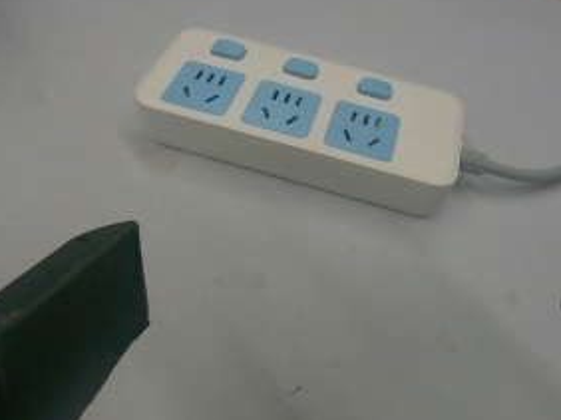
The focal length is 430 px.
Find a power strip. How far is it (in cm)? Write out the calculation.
Location: (301, 120)
Edge pixels: (149, 73), (459, 162)
Apparent size = sqrt((459 - 149)**2 + (162 - 73)**2) = 323 px
Physical size ~ 16.3 cm
Distance from the camera = focal length * physical size / apparent size = 430 * 16.3 / 323 = 21.7 cm
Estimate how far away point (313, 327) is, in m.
0.19
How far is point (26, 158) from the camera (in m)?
0.22
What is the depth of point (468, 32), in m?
0.33
